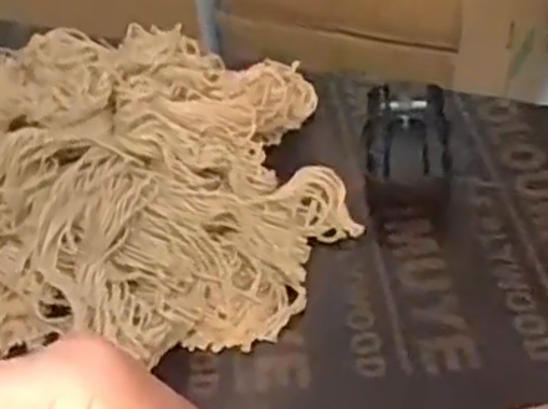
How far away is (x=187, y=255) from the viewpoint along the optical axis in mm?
451

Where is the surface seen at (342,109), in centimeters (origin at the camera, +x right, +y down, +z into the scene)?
(4.7, -6.6, 60.0)

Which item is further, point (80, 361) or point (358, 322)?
point (358, 322)

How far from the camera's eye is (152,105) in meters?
0.51

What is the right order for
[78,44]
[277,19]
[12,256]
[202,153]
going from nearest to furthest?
[12,256] → [202,153] → [78,44] → [277,19]

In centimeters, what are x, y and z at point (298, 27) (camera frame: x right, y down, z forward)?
(4.1, -30.5, 147.3)

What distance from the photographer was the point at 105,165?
490 mm

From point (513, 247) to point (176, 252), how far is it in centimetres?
18.8

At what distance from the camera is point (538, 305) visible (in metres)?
0.45

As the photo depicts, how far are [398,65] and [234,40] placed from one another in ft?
0.99

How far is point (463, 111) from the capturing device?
57.9 cm

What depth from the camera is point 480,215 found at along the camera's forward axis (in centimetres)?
50.6

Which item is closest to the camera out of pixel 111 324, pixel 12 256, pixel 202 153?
pixel 111 324

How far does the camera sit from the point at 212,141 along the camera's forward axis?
0.52 metres

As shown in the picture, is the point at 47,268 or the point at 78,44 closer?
the point at 47,268

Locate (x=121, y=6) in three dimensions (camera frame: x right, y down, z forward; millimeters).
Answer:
(-254, -330, 1412)

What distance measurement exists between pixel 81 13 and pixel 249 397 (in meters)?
1.13

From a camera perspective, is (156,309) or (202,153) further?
(202,153)

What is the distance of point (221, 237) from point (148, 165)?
69 millimetres

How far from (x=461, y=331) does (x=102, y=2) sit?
3.649 ft

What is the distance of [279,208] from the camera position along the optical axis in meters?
0.50

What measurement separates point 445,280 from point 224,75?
209 millimetres

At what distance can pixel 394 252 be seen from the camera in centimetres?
48.3
